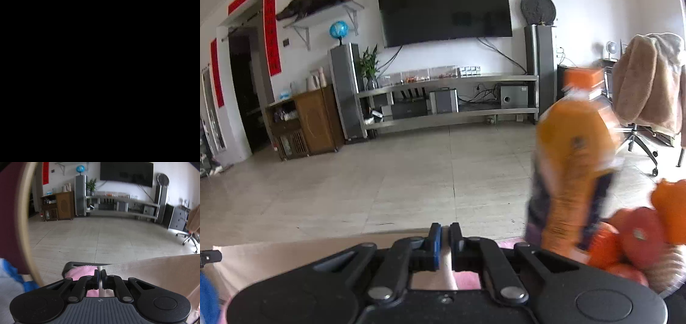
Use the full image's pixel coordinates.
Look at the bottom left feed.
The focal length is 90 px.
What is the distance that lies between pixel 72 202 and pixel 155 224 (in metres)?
1.995

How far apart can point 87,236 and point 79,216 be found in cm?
98.6

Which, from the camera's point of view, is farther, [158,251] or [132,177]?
[132,177]

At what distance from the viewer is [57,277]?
2.379 feet

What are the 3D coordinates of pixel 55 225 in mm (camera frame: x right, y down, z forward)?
(-936, -499, 1695)

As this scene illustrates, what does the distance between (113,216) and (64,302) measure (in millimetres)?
2228

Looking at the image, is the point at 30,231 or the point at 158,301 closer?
the point at 158,301

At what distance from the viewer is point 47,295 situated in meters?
0.057

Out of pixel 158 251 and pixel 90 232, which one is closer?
pixel 158 251

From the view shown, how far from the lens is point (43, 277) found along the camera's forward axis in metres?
0.704

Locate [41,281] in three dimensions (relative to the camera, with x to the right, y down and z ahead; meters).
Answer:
(-0.184, 0.100, 0.233)

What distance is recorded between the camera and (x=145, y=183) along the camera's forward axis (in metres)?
1.522

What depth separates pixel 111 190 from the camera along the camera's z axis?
176.4 cm

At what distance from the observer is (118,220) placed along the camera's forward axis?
194.6cm

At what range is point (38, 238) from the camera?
127.7 cm

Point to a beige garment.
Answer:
(156, 271)

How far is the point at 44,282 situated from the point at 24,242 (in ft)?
2.163

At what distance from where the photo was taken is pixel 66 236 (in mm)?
1307
